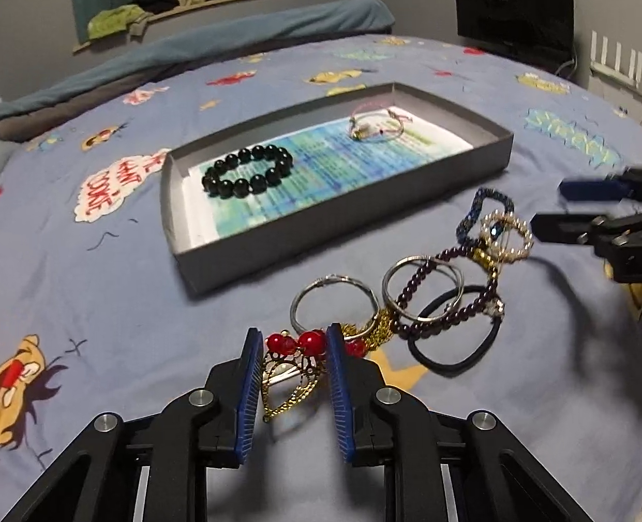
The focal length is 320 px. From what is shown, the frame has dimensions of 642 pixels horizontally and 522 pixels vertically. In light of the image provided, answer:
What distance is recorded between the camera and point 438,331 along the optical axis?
0.513ft

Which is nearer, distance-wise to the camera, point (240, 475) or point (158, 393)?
point (240, 475)

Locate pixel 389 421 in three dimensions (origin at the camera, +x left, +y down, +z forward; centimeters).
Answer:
(-1.8, 4.0, 7.2)

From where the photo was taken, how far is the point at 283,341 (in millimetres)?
120

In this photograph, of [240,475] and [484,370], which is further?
[484,370]

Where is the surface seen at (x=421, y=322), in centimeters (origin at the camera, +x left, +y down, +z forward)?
(-5.2, 3.1, 15.6)

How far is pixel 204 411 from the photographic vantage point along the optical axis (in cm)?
7.1

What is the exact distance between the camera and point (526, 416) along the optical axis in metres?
0.116

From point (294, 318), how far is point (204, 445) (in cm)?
11.1

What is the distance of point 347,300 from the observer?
179mm

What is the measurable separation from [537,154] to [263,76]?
601 mm

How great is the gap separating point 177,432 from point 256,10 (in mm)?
2515

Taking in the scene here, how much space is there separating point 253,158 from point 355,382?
0.923 ft

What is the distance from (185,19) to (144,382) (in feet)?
7.744

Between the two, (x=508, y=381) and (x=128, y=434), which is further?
(x=508, y=381)

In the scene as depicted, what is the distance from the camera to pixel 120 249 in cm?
23.7

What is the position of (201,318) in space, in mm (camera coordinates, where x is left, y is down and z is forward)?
(72, 35, 181)

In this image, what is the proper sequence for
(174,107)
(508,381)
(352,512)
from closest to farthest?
(352,512)
(508,381)
(174,107)

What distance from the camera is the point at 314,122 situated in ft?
1.148

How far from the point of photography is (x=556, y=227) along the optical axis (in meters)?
0.146

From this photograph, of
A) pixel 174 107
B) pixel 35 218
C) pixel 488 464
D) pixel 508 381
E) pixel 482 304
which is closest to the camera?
pixel 488 464

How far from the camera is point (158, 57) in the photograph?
832 millimetres

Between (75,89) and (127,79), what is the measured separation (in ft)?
0.661
